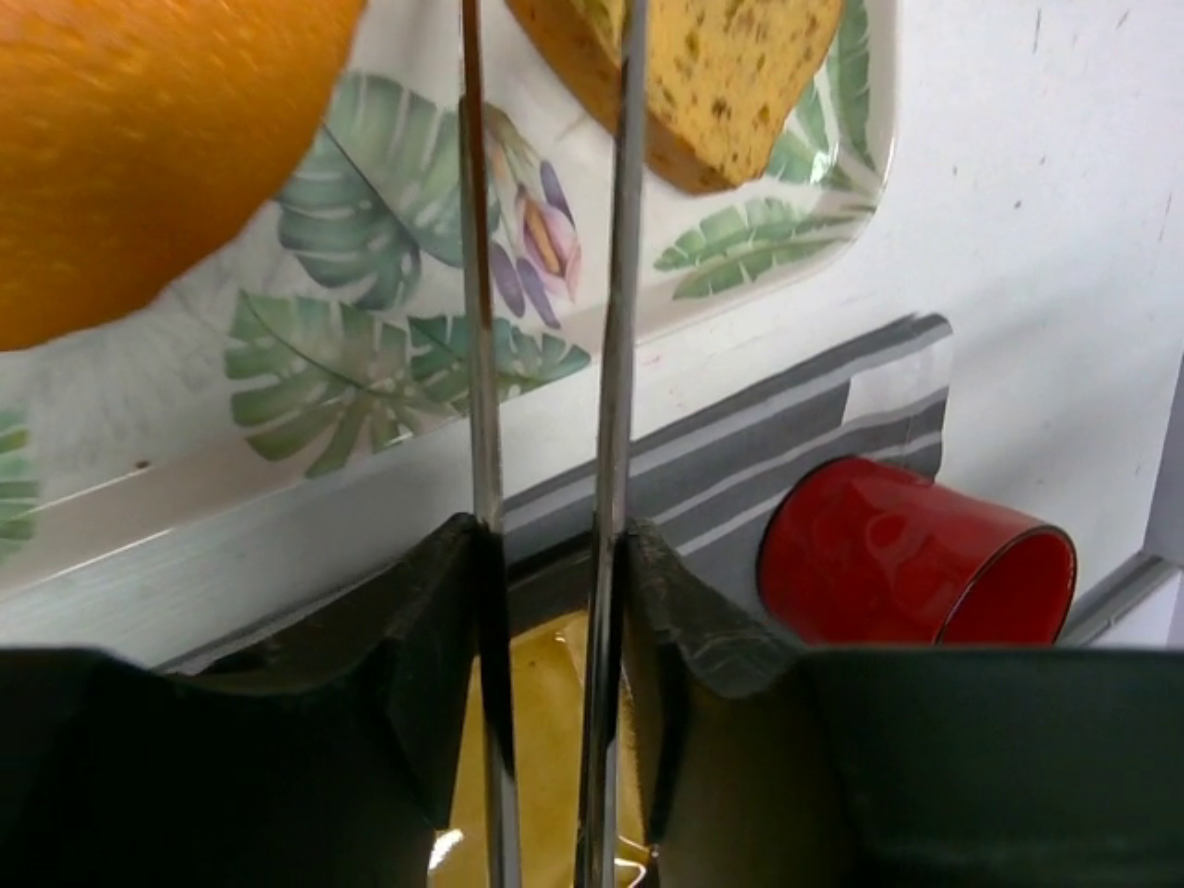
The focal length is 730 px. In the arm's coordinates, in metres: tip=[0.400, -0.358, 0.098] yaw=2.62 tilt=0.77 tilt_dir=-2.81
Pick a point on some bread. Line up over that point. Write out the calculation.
Bread: at (733, 63)
Where the gripper would land: (420, 436)
Offset right in the picture ≈ 0.082 m
Offset up in the picture ≈ 0.099 m
Picture right, in the arm's axes = (cos(yaw), sin(yaw)) = (cos(2.62), sin(2.62)) = (-0.867, 0.498)
Picture up, in the arm's axes = (-sin(yaw), cos(yaw)) = (-0.498, -0.867)
Move = offset right × picture right + offset up × picture up = 0.082 × (-0.867, 0.498) + 0.099 × (-0.498, -0.867) = (-0.120, -0.045) m
New position = tip + move = (0.400, -0.358) + (-0.120, -0.045) = (0.280, -0.403) m
Distance to move = √((-0.120)² + (-0.045)²) = 0.128 m
Lined up before moving (within 0.02 m)? 0.128 ≥ 0.02, so no
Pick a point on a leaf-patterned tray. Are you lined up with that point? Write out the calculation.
Leaf-patterned tray: at (306, 350)
Where the gripper would land: (420, 436)
Offset right in the picture ≈ -0.030 m
Offset up in the picture ≈ 0.028 m
Picture right, in the arm's axes = (cos(yaw), sin(yaw)) = (cos(2.62), sin(2.62)) = (-0.867, 0.498)
Picture up, in the arm's axes = (-sin(yaw), cos(yaw)) = (-0.498, -0.867)
Move = offset right × picture right + offset up × picture up = -0.030 × (-0.867, 0.498) + 0.028 × (-0.498, -0.867) = (0.012, -0.039) m
New position = tip + move = (0.400, -0.358) + (0.012, -0.039) = (0.412, -0.397) m
Distance to move = √(0.012² + (-0.039)²) = 0.041 m
Lined up (within 0.02 m)? 0.041 ≥ 0.02, so no
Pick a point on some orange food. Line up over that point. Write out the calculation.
Orange food: at (158, 119)
Where the gripper would land: (420, 436)
Offset right in the picture ≈ -0.060 m
Offset up in the picture ≈ 0.074 m
Picture right, in the arm's axes = (cos(yaw), sin(yaw)) = (cos(2.62), sin(2.62)) = (-0.867, 0.498)
Picture up, in the arm's axes = (-sin(yaw), cos(yaw)) = (-0.498, -0.867)
Move = offset right × picture right + offset up × picture up = -0.060 × (-0.867, 0.498) + 0.074 × (-0.498, -0.867) = (0.015, -0.094) m
New position = tip + move = (0.400, -0.358) + (0.015, -0.094) = (0.415, -0.452) m
Distance to move = √(0.015² + (-0.094)²) = 0.095 m
Lined up before moving (within 0.02 m)? 0.095 ≥ 0.02, so no
